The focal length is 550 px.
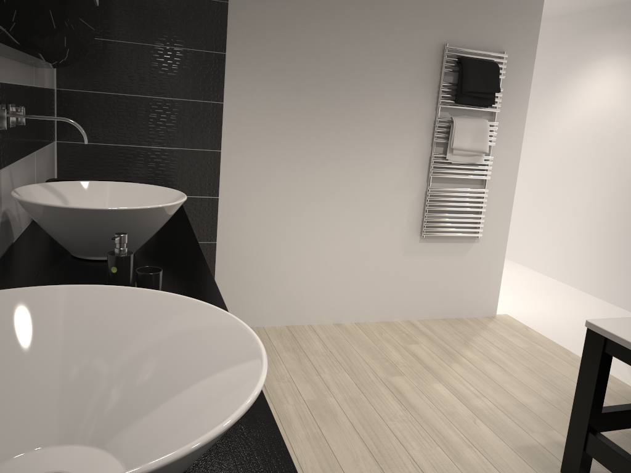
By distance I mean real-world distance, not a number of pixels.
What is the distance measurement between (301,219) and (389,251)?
0.68 metres

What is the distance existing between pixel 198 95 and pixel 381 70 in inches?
45.5

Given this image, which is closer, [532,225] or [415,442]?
[415,442]

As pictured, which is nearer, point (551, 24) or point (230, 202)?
point (230, 202)

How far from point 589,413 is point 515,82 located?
2365 mm

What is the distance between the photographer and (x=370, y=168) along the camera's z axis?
356cm

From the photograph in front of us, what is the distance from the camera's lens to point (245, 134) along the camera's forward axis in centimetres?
327

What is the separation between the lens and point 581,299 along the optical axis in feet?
15.7

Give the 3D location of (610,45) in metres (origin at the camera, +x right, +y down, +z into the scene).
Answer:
(2.57, -1.51, 4.75)

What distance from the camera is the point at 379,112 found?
3505 millimetres

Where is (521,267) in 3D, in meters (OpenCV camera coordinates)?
(2.15, 0.51, 5.69)

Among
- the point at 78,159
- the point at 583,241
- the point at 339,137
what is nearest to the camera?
the point at 78,159

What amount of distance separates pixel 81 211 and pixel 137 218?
0.17m

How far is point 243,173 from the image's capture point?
10.9ft

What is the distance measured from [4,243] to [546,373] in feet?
9.51

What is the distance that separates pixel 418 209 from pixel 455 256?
480mm

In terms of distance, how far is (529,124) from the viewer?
5727 mm

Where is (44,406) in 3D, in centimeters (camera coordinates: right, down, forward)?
(-42, 29, 84)

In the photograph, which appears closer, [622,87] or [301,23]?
[301,23]

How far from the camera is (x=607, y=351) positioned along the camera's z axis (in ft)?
6.84

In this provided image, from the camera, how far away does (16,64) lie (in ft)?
6.44

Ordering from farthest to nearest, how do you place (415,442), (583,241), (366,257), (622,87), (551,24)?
(551,24)
(583,241)
(622,87)
(366,257)
(415,442)

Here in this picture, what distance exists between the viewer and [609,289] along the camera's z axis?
15.5 ft
